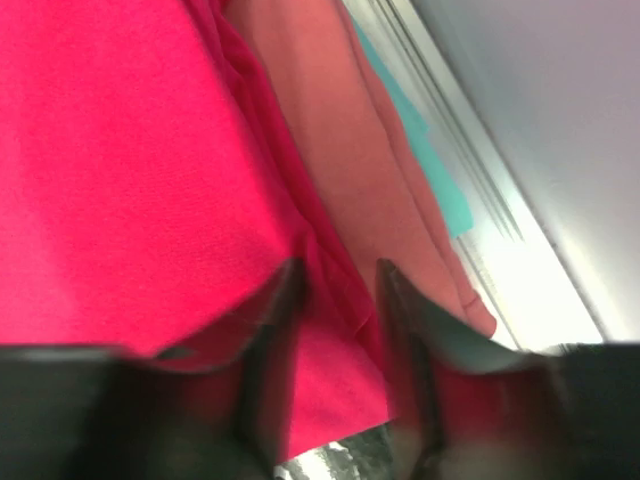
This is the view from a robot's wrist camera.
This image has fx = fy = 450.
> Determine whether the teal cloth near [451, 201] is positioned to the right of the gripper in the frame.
Yes.
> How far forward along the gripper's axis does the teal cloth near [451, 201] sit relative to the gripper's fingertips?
Roughly 0.037 m.
